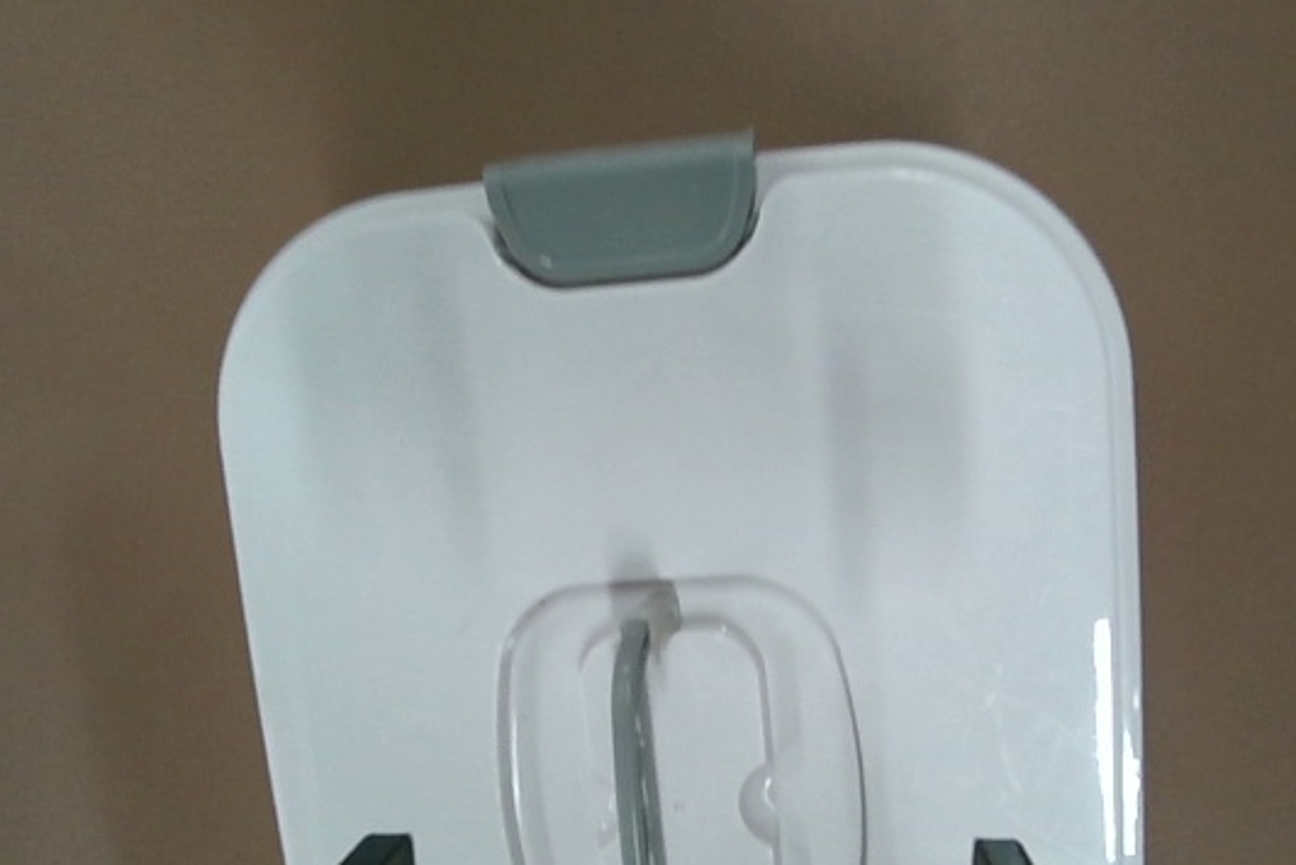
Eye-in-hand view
> How long is the grey clip at (651,210) in actual size (centimetres)? A rough figure will do. Say it as you would aloud.
Six centimetres.
> Guess how far the lid at (688,583) is from the lens. Report lengths in centimetres. A rough figure will do. Say it as you would aloud.
Twenty-four centimetres.
> What would you say the width of the grey clip at (651,210) is (centimetres)? A rough figure will do. Say it as you would aloud.
Three centimetres.
> Could you estimate how far the grey clip at (651,210) is from the camera (centimetres)? A rough figure will do. Say it as you would aloud.
Twenty-two centimetres.
> How far are the grey clip at (651,210) and the lid at (688,583) from each other (centimetres)? A rough figure will do. Say it as you would aloud.
Nine centimetres.
